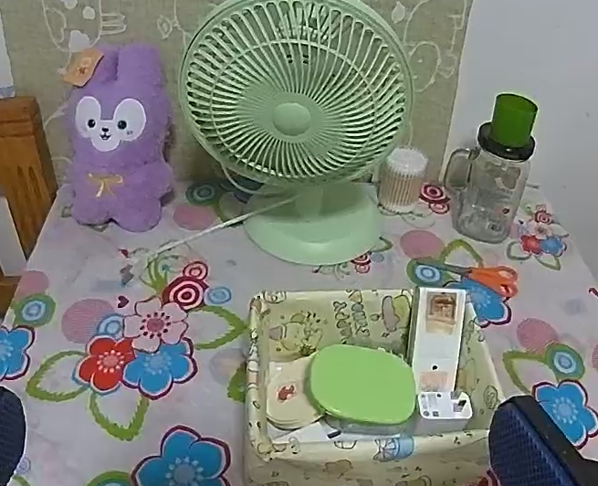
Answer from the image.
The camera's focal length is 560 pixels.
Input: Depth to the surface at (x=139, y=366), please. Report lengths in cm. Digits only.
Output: 52.8
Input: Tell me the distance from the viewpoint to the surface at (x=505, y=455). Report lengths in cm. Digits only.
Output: 10.6
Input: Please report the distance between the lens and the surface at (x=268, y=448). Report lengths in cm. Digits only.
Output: 36.5
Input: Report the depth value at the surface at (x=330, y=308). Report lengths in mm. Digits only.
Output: 489
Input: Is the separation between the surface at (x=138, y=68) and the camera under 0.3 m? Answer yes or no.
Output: No
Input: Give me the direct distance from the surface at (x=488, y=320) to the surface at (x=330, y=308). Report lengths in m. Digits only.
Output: 0.215
